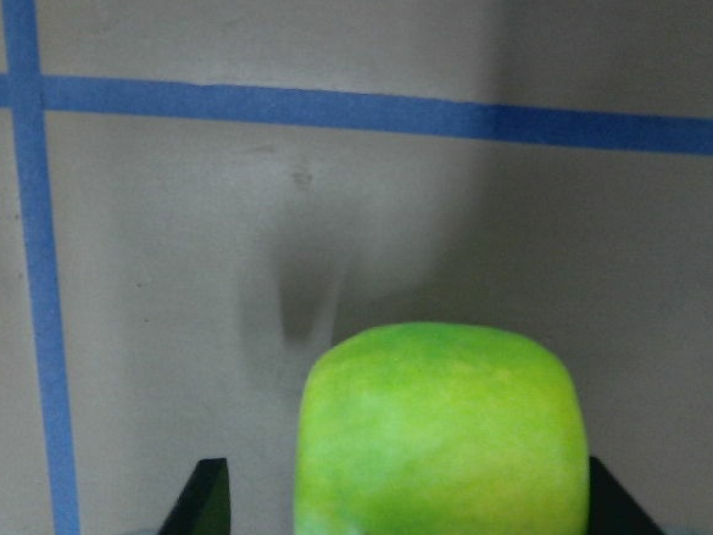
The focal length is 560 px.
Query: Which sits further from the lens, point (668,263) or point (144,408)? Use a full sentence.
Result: Comparing how far point (144,408) and point (668,263) are from the camera, the farther is point (144,408).
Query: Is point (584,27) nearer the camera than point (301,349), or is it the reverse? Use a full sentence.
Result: Out of point (584,27) and point (301,349), closest to the camera is point (584,27).
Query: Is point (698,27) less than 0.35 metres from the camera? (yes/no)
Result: Yes
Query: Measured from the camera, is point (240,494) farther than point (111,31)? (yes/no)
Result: Yes
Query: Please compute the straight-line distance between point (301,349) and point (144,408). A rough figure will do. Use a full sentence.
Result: The vector from point (301,349) to point (144,408) has a length of 0.06 metres.
